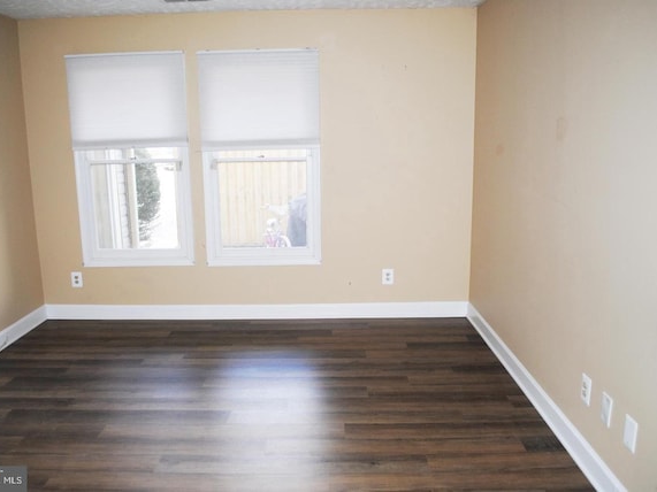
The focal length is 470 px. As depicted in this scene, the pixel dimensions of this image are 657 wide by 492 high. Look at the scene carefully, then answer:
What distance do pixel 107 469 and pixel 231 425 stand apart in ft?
1.99

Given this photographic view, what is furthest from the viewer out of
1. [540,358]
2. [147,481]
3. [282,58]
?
[282,58]

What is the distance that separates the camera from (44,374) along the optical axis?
3.04 metres

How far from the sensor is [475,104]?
12.0 ft

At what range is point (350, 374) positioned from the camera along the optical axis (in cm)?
301

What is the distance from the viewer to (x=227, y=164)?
3.81m

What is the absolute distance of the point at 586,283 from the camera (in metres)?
2.12

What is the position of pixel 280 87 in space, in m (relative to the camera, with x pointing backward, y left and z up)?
(-3.62, 0.37, 1.22)

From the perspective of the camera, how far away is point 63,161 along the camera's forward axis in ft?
12.2

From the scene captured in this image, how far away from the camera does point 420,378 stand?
116 inches

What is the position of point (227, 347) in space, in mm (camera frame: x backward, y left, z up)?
(-3431, 742, -745)

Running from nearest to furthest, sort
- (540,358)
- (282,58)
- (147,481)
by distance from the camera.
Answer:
1. (147,481)
2. (540,358)
3. (282,58)

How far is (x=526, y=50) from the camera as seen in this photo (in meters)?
2.74

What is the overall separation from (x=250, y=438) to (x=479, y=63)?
3.03 m

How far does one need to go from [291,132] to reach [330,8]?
0.95 meters

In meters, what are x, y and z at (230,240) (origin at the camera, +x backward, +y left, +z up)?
(-3.93, 0.82, 0.04)

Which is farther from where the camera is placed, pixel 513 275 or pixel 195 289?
pixel 195 289

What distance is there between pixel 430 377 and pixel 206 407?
4.50ft

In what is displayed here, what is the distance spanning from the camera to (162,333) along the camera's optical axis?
369 centimetres

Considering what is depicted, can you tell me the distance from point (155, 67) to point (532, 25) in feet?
8.68

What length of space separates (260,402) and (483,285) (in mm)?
1891

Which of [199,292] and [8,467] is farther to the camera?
[199,292]

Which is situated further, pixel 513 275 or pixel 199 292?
pixel 199 292
